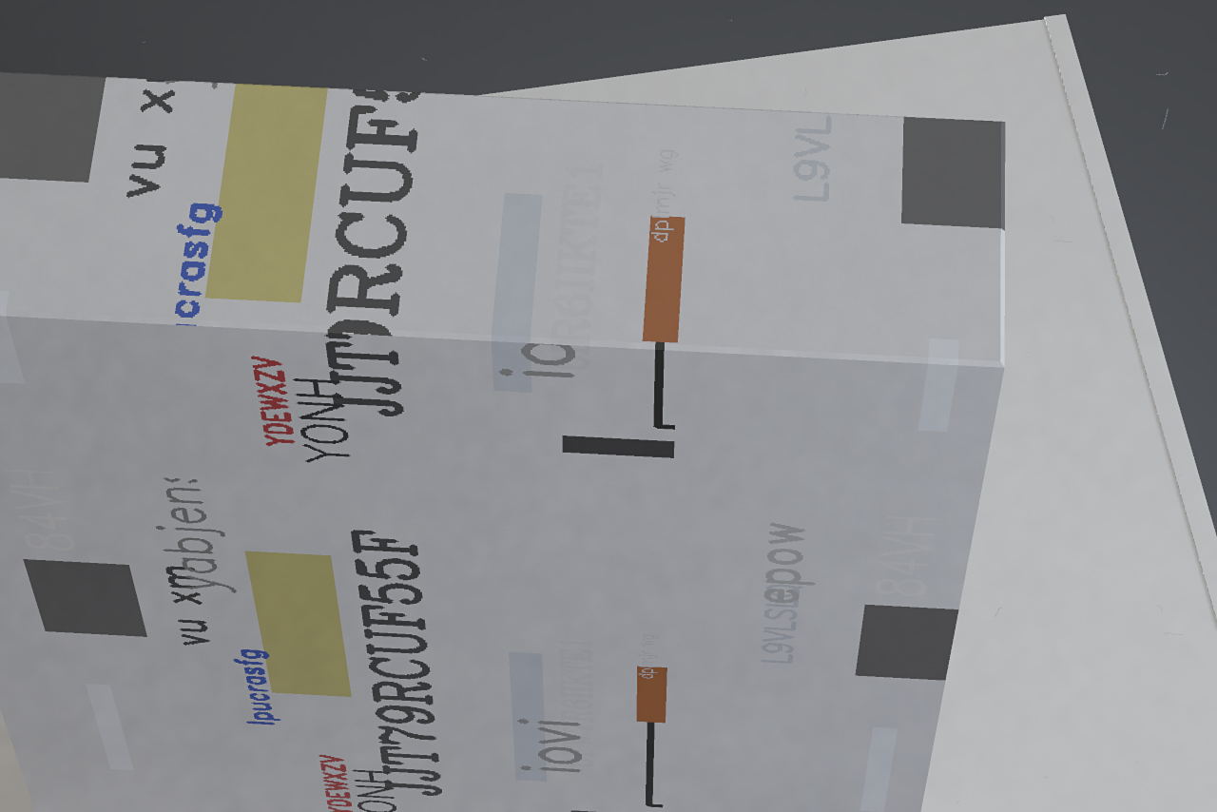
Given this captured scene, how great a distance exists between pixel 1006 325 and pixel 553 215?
13.94 inches

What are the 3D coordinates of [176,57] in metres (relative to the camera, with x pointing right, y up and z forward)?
(-0.181, 0.146, 1.449)

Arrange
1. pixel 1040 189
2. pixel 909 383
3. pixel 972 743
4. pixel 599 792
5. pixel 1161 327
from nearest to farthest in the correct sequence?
pixel 909 383
pixel 599 792
pixel 972 743
pixel 1040 189
pixel 1161 327

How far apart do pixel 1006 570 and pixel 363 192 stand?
1.107 ft

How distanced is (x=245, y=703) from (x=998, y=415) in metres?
0.28

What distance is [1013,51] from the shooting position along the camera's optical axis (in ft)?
3.27

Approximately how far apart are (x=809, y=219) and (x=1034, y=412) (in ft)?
1.09

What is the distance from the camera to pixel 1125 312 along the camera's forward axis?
95.2cm

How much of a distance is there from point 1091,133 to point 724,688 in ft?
1.05

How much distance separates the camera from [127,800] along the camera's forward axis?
2.574 feet

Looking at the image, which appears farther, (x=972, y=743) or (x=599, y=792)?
(x=972, y=743)

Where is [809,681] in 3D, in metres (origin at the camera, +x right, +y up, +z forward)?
(0.041, -0.057, 0.711)

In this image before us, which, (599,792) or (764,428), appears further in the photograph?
(599,792)

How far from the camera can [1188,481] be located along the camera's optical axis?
0.93 meters

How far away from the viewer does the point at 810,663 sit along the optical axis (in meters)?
0.70

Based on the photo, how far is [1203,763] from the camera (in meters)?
0.88

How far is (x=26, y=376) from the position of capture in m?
0.62

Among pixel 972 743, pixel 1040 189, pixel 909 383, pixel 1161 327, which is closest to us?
pixel 909 383

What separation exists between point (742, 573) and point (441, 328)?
0.325 ft

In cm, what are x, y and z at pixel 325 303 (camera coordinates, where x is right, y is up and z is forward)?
(-5.0, 1.8, 60.7)

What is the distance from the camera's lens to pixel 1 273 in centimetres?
61.1

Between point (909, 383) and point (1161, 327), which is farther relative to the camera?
point (1161, 327)

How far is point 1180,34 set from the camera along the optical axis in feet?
4.77
